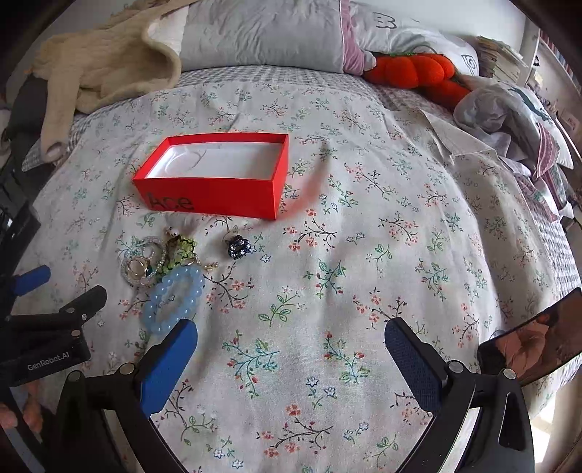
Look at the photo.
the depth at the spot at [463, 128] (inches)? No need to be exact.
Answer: Its depth is about 16 in.
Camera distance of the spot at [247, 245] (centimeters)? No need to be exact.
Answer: Around 22 cm.
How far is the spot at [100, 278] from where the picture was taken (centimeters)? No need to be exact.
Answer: 20 cm.
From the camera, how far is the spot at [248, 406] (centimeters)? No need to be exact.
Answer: Its depth is about 15 cm.
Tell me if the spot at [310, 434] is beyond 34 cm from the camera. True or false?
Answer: false
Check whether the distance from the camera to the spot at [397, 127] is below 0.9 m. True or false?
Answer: true
